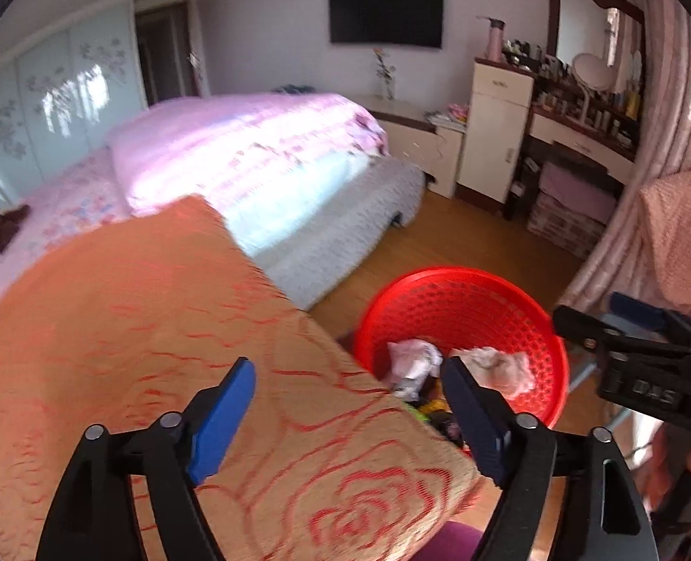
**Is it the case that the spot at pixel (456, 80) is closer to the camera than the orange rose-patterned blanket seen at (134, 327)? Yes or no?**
No.

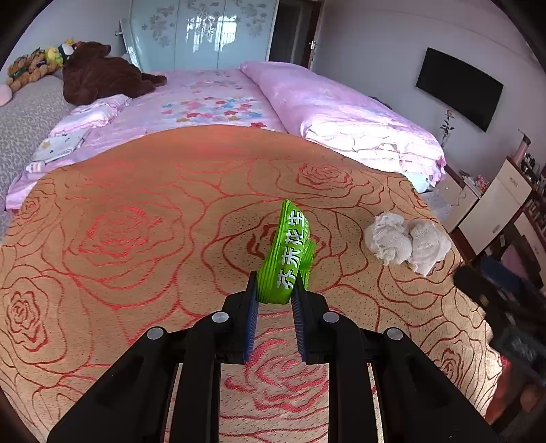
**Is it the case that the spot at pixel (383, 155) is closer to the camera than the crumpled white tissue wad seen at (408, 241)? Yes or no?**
No.

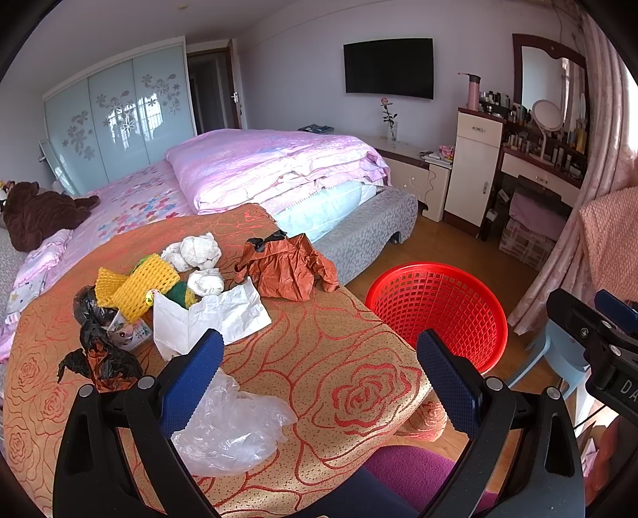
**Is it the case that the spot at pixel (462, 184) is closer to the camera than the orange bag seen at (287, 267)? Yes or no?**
No.

